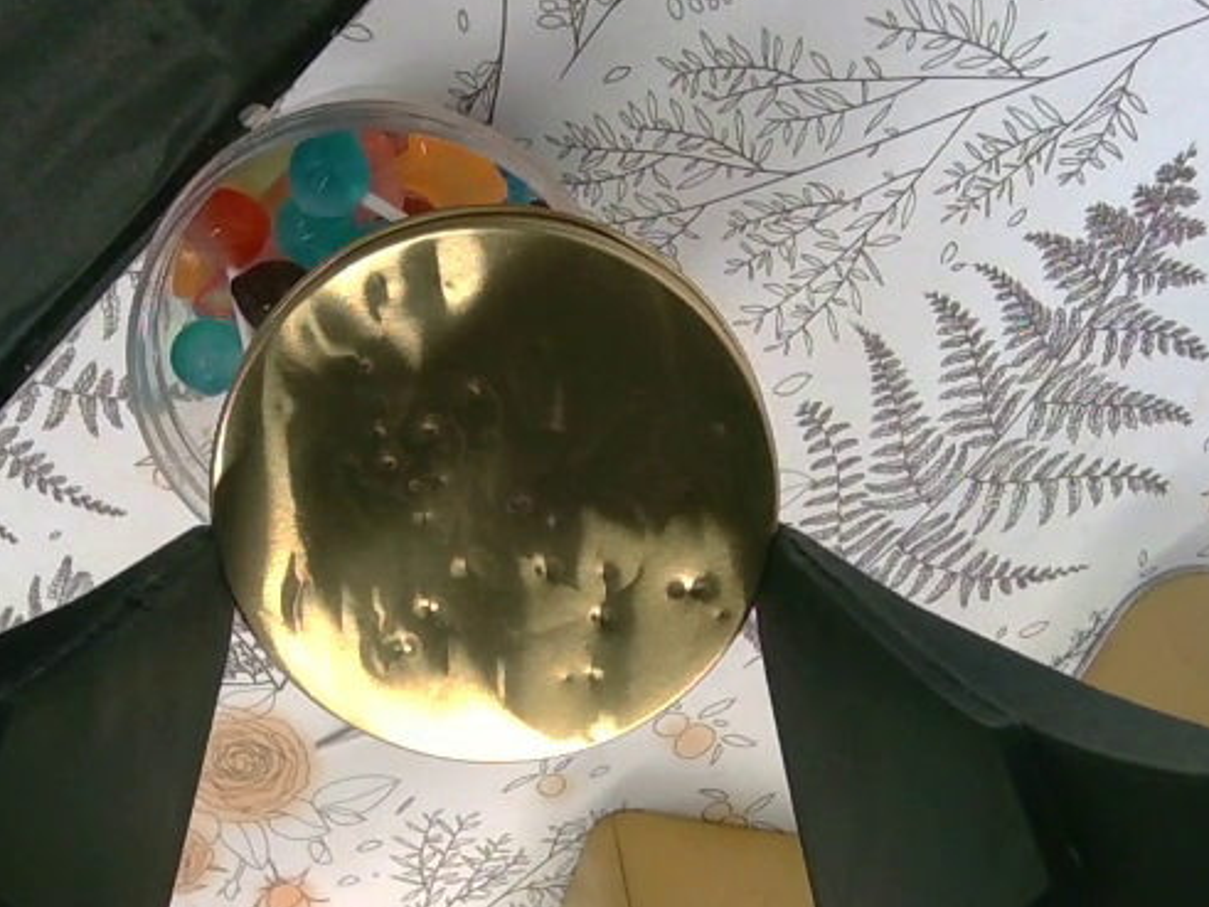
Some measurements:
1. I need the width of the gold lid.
Looks like 7.7 cm.
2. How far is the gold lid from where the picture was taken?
Roughly 13.3 cm from the viewpoint.
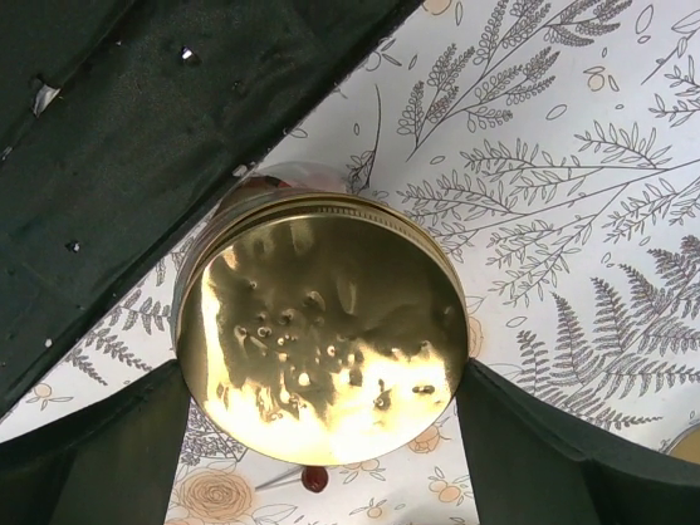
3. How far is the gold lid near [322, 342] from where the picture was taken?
Roughly 13.4 cm from the viewpoint.
